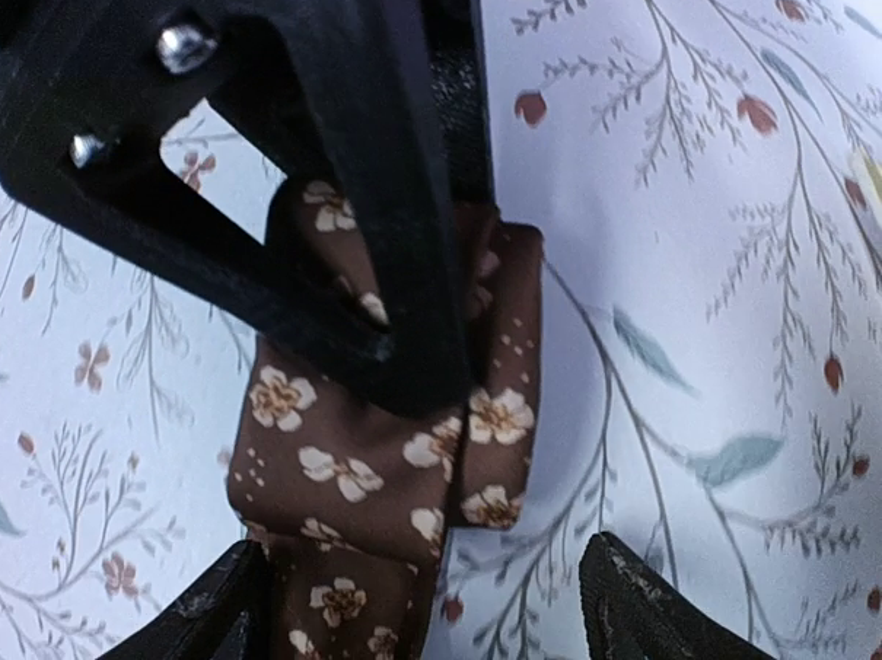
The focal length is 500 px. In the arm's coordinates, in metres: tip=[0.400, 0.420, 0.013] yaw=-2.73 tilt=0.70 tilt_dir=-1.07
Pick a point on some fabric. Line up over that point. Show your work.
Fabric: at (352, 491)
Going straight down, the gripper lands at: (424, 560)
Offset right in the picture: about -0.010 m
Offset up in the picture: about 0.017 m
Picture right, in the arm's axes = (cos(yaw), sin(yaw)) = (cos(-2.73), sin(-2.73)) = (-0.916, -0.400)
Picture up, in the arm's axes = (-sin(yaw), cos(yaw)) = (0.400, -0.916)
Move = offset right * picture right + offset up * picture up = -0.010 * (-0.916, -0.400) + 0.017 * (0.400, -0.916) = (0.016, -0.012) m
Goal = tip + move = (0.400, 0.420) + (0.016, -0.012) = (0.416, 0.408) m
Distance to move = sqrt(0.016^2 + (-0.012)^2) = 0.02000 m
Lined up before moving (within 0.02 m)? 0.02000 >= 0.02, so no
